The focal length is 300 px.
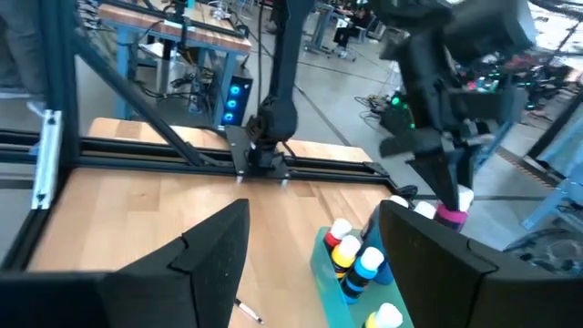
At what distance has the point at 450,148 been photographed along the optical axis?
30.9 cm

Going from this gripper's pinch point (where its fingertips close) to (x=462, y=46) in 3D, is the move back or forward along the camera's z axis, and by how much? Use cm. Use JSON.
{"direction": "forward", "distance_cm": 19.5}

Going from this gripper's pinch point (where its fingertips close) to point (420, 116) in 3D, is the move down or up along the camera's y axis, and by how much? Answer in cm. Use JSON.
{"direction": "up", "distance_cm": 7.2}

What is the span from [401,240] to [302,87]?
4.18 metres

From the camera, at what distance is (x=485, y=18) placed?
28.2 centimetres

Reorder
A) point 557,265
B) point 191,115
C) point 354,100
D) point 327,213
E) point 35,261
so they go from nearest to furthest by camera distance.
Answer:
point 35,261 → point 327,213 → point 557,265 → point 191,115 → point 354,100

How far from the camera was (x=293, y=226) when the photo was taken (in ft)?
1.87

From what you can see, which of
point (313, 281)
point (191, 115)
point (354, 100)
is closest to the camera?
point (313, 281)

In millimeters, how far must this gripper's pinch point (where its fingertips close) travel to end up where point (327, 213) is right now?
538

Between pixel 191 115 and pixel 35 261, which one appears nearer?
pixel 35 261

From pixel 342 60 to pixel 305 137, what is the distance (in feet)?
12.41

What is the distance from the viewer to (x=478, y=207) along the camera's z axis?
277.3 cm

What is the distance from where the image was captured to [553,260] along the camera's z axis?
161.0 centimetres

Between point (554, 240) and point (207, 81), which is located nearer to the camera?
point (554, 240)

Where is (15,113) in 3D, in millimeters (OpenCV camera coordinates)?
(-1732, -304, 1856)

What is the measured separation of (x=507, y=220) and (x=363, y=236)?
2.98 m

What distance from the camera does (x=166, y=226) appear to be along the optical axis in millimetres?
479

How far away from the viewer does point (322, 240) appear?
471 mm

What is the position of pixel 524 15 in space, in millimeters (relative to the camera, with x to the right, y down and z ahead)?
(222, -139, 278)

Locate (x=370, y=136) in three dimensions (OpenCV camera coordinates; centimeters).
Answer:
(92.7, -29.4, 341.9)

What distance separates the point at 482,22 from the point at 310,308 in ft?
1.36

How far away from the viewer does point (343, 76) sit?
531.5 cm

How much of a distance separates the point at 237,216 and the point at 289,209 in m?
0.53

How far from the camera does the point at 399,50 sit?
356mm

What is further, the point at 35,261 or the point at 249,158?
the point at 249,158

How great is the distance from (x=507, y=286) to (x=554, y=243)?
220.0cm

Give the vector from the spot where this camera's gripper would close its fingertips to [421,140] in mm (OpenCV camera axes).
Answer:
(117, -39, 178)
